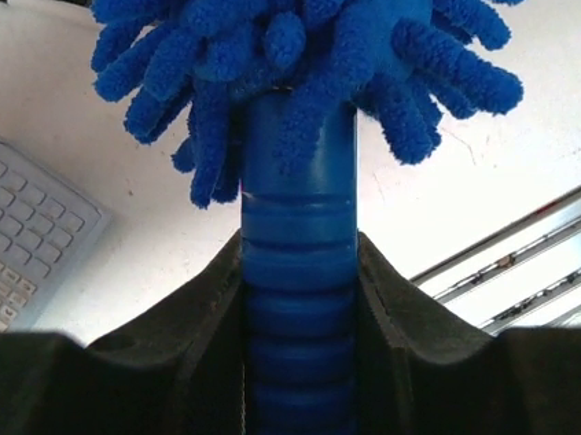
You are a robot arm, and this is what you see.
[INFO] camera-to-pixel 488,264 distance (metres): 0.333
[INFO] greater camera distance (pixel 348,76, pixel 48,222): pixel 48,222
[INFO] pixel 52,142 vs pixel 375,394 nearer camera: pixel 375,394
